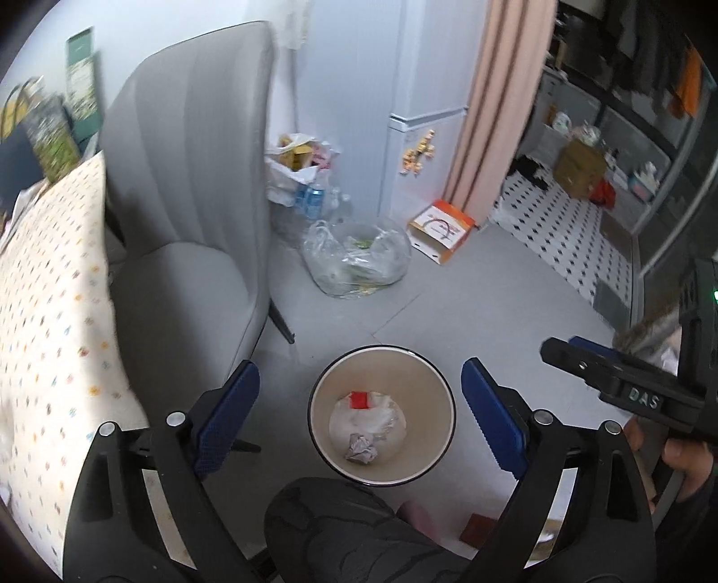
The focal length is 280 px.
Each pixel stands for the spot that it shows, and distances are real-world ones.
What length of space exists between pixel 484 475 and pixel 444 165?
117.8cm

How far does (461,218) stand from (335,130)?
2.215 ft

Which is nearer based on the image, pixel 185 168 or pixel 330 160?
pixel 185 168

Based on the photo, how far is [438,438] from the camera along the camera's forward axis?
42.3cm

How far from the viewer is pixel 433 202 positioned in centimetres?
120.9

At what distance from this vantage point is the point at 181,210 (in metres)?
0.508

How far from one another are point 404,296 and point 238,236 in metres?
0.727

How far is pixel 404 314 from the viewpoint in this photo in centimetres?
99.5

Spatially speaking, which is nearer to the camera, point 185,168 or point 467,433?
point 185,168

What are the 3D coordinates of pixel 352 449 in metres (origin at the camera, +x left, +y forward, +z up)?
(0.013, 0.543, -0.363)

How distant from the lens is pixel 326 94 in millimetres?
792

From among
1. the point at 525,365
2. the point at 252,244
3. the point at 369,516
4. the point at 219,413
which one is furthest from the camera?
the point at 525,365

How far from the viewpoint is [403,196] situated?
0.958 m

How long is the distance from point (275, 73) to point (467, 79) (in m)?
0.717

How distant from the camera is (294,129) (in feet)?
3.333

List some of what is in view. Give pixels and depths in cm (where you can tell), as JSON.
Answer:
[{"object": "fridge", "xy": [426, 148], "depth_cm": 84.9}, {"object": "crumpled grey wad", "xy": [361, 448], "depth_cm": 54.3}, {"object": "grey chair", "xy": [188, 189], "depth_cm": 47.1}, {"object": "orange box", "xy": [442, 228], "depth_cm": 111.8}, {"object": "dotted cloth", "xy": [45, 292]}, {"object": "clear plastic bag", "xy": [359, 260]}]

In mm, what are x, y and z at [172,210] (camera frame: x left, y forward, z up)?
(424, 507, 176)

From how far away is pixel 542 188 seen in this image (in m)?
1.684
